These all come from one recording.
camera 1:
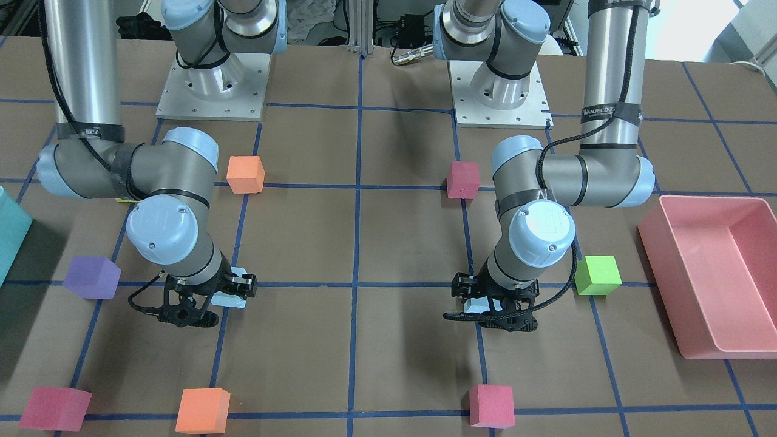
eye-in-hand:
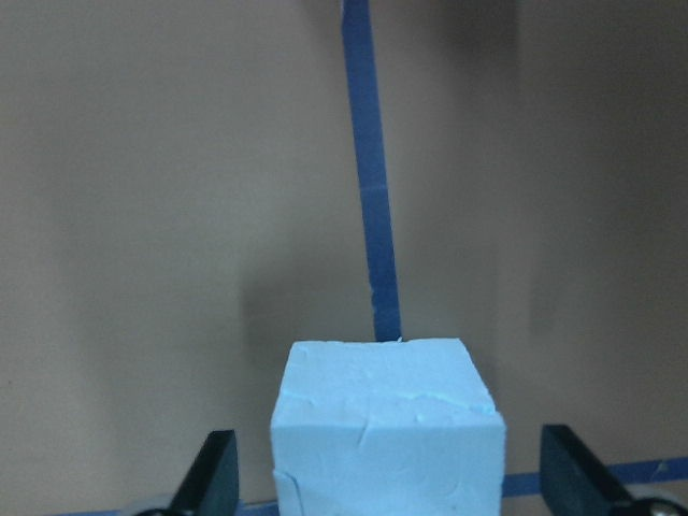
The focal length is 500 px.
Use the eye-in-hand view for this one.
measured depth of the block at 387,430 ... 0.13 m
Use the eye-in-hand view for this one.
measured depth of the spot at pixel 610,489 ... 0.11 m
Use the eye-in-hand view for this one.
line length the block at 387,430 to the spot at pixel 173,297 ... 0.10 m
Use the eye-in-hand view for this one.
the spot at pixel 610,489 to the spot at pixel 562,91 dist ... 0.12 m
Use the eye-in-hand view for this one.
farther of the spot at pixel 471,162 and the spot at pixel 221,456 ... The spot at pixel 471,162
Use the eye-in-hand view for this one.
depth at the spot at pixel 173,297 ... 0.18 m
